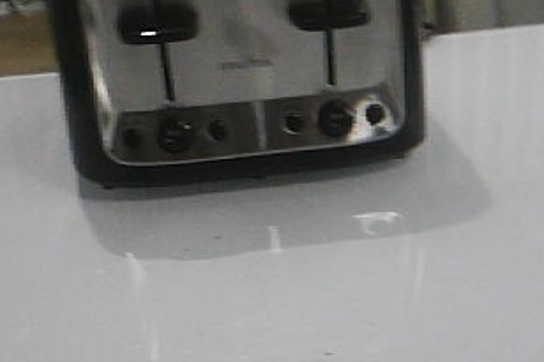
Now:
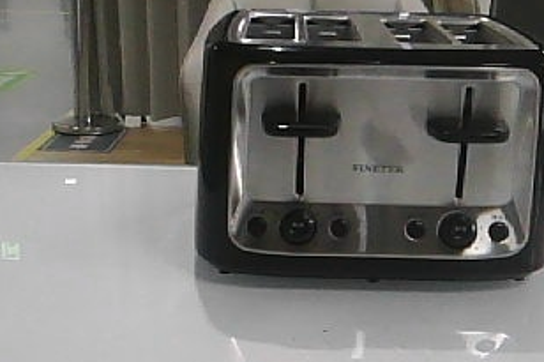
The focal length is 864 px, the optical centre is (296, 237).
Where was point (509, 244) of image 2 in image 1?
[387, 125]
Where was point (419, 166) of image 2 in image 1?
[287, 58]
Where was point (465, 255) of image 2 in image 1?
[346, 141]
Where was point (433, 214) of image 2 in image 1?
[308, 104]
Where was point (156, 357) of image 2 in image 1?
[48, 289]
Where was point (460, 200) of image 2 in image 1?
[333, 86]
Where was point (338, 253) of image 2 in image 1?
[219, 156]
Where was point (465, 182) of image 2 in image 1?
[335, 68]
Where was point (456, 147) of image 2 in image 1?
[321, 34]
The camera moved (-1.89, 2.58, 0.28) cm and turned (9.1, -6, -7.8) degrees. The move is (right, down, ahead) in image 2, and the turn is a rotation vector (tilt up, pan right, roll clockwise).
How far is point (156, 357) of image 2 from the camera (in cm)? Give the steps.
In image 1: (48, 289)
Lens distortion: small
With the camera's turn undone = (48, 289) rotated by (-9.1, 6, 7.8) degrees = (126, 398)
Disparity in y = 398 − 357 = 41 px
Pixels from centre = 398 − 237 = 161 px
Depth = (focal length × move down − pixels from centre × move ahead) ÷ disparity = (864 × 2.58 − 161 × 0.28) ÷ 41 = (2229.12 − 45.08) ÷ 41 = 2184.04 ÷ 41 = 53.3 cm
